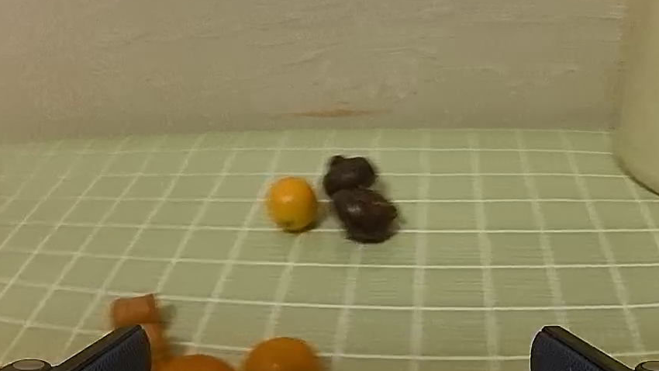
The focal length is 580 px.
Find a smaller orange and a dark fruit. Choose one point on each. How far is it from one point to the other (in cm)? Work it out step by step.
Smaller orange: pixel (289, 199), depth: about 35.4 cm
Dark fruit: pixel (345, 171), depth: about 37.1 cm
Offset in the image plane: about 3.9 cm
Depth offset = 37.1 - 35.4 = 1.7 cm
Total distance = sqrt(offset in the image plane^2 + depth offset^2) = sqrt(3.9^2 + 1.7^2) = 4.3 cm
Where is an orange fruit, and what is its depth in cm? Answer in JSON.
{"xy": [281, 367], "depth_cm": 23.8}
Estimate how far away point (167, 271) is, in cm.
34.1
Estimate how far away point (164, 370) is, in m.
0.234
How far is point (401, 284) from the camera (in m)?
0.317
